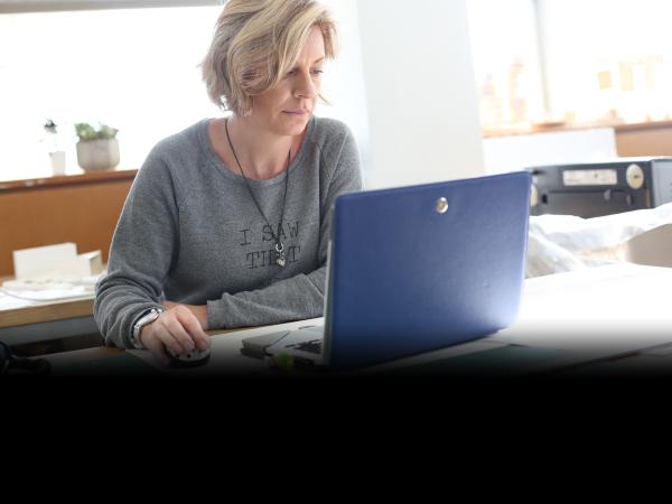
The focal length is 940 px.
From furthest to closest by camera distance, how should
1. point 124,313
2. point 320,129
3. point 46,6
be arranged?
1. point 46,6
2. point 320,129
3. point 124,313

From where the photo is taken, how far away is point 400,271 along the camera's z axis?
1172mm

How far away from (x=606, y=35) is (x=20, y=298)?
122 inches

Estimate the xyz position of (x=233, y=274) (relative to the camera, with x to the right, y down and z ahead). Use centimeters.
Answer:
(-19, 4, 178)

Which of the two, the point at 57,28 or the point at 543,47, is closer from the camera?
the point at 57,28

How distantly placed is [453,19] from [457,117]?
29 cm

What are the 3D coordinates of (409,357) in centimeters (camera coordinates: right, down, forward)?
(10, 14, 124)

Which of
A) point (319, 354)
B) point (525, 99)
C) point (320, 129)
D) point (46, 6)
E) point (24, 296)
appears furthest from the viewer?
point (525, 99)

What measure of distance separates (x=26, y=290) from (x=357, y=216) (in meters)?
1.72

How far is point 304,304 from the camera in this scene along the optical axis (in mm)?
1653

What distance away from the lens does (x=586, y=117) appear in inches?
170

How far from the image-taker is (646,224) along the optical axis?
2.07 m

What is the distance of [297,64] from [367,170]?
106 centimetres

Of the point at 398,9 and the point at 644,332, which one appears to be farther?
the point at 398,9

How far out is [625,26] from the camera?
174 inches

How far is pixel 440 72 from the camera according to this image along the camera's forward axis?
2.80m

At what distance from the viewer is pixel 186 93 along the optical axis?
12.3ft

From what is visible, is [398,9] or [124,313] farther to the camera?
[398,9]

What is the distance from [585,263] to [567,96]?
108 inches

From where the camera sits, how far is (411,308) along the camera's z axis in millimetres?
1198

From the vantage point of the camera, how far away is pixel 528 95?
4570 mm

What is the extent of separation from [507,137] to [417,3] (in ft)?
3.36

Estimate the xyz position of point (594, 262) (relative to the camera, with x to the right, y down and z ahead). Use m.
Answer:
(0.55, 0.02, 2.02)
